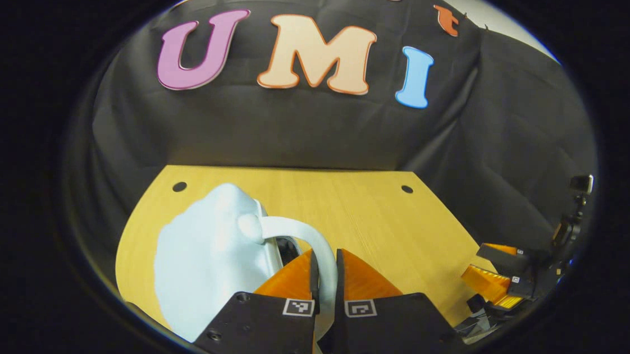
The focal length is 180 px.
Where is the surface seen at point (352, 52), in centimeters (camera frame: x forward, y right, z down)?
(40.0, 9.9, -41.8)

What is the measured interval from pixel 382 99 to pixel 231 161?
0.57 metres

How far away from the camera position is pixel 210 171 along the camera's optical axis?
0.59 meters

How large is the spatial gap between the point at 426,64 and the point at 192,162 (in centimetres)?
95.8

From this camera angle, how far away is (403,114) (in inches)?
22.54

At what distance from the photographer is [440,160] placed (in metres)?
0.72

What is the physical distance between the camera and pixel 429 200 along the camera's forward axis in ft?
2.01

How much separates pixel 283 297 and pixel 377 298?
1.86 inches

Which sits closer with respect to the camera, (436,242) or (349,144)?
(436,242)

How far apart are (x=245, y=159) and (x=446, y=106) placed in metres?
0.86

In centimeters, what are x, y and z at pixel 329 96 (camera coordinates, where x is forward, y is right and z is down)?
(49.1, 3.9, -27.7)

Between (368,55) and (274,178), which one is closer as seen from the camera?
(368,55)

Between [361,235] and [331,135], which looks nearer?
[361,235]

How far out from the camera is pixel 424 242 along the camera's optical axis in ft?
1.40

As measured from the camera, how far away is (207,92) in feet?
1.32

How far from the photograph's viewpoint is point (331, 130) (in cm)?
57.5

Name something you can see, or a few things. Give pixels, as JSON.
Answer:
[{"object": "pale blue suitcase lid", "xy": [208, 253]}]

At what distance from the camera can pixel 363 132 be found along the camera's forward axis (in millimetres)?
600
